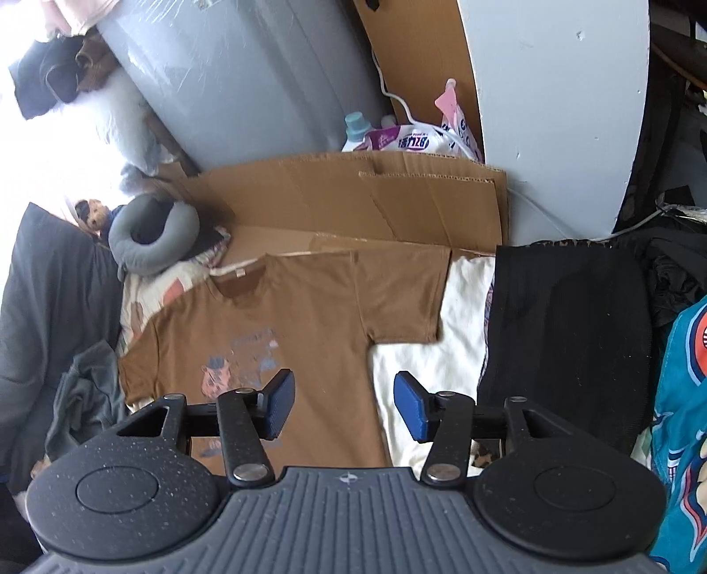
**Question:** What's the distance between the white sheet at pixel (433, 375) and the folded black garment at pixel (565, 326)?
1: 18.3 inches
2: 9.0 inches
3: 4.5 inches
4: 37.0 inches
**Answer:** 2

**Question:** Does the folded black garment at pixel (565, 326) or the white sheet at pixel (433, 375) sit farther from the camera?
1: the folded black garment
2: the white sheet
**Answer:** 2

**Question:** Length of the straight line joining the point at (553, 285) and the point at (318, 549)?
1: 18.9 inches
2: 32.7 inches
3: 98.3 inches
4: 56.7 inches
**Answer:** 1

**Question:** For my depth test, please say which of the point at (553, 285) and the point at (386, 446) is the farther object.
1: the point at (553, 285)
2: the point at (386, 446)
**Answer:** 2

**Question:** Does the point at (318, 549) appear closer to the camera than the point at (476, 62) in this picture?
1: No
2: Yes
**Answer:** 2

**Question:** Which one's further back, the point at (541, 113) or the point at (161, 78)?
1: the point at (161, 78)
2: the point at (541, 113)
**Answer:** 1

